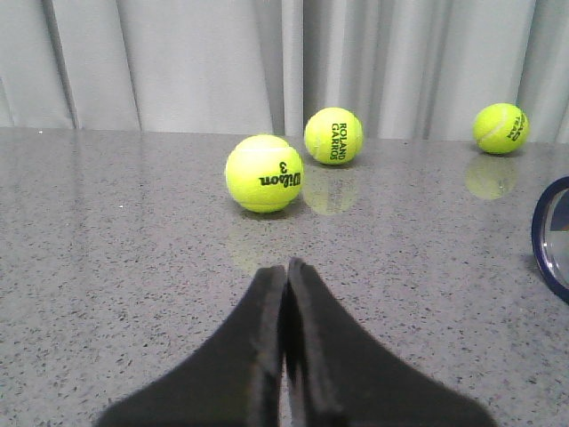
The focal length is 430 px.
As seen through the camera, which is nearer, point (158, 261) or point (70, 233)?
point (158, 261)

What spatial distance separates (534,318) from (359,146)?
0.944ft

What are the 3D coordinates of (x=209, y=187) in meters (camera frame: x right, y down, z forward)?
(-0.077, -0.007, 0.439)

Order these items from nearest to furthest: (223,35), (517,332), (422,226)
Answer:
(517,332), (422,226), (223,35)

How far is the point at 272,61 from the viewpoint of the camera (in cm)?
61.9

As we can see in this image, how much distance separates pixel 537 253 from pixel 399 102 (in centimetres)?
36.7

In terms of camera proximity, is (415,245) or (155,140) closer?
(415,245)

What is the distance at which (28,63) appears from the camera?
60.0 centimetres

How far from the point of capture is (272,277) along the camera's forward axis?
11.5 cm

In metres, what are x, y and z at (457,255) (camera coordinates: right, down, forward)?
(0.127, 0.046, 0.322)

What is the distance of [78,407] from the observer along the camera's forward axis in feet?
0.626

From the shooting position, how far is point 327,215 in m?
0.384

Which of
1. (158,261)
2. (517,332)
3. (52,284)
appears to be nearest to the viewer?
(517,332)

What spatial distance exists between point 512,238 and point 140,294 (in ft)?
0.929

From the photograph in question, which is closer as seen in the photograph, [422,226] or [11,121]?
[422,226]

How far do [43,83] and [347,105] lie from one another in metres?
0.427

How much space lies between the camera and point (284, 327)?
0.343 feet

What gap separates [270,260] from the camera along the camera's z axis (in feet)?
1.017

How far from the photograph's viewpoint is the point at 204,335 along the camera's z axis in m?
0.234

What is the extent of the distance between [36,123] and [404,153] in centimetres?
52.2

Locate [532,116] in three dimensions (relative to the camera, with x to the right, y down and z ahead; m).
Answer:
(0.363, -0.113, 0.648)

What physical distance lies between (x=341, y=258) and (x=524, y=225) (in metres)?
0.175

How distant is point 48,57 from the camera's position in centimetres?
59.8
